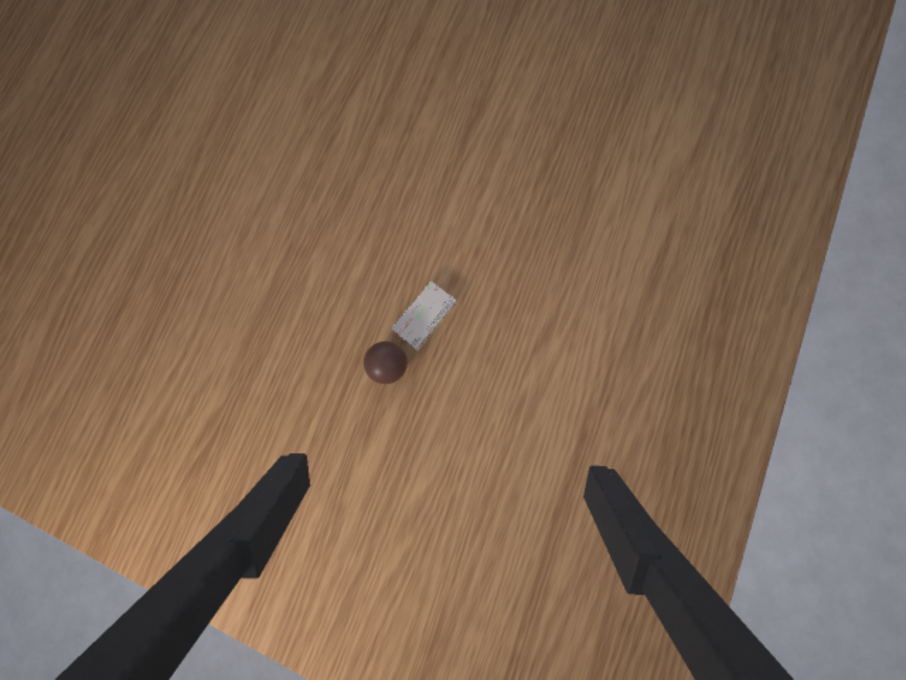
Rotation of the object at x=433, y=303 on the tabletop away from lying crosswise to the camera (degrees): 51
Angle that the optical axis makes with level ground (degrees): 80
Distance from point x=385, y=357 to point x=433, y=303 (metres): 0.067
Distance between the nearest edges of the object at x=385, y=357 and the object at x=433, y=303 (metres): 0.008
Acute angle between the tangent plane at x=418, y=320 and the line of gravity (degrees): 90
